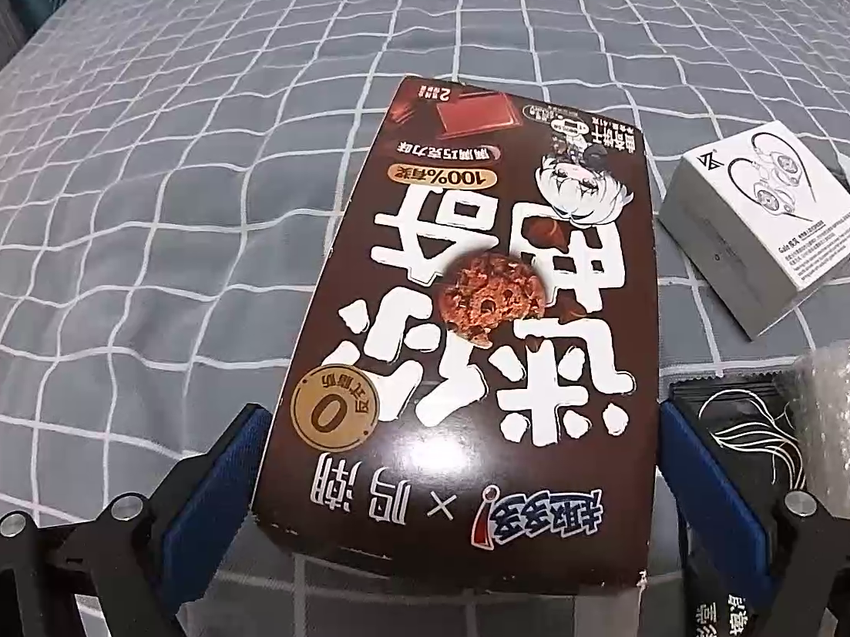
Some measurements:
Operator: How wide is the brown cookie box, so I know how far to open the claw? Report lengths in mm. Format: JSON
Robot: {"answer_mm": 89}
Operator: Please tell me the depth of the brown cookie box as seen from the camera. Report lengths in mm. Format: JSON
Robot: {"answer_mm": 113}
